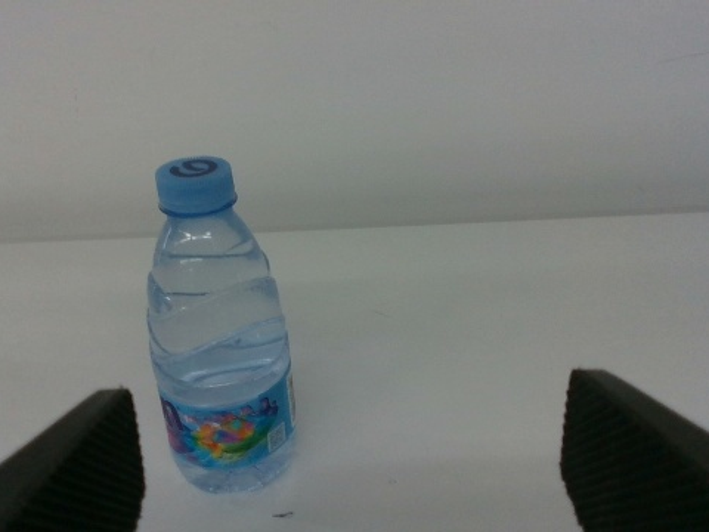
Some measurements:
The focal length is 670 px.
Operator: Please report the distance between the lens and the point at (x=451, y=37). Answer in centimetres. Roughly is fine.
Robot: Approx. 58 centimetres.
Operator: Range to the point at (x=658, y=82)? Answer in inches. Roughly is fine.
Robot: Approx. 24 inches.
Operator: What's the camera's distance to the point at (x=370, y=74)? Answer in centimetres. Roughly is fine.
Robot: Approx. 58 centimetres.
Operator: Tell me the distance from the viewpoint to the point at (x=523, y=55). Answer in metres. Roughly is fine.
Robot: Approx. 0.59 metres.
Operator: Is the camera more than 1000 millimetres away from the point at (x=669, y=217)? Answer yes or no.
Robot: No.
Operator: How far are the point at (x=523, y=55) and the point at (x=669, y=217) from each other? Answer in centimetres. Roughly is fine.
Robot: Approx. 19 centimetres.
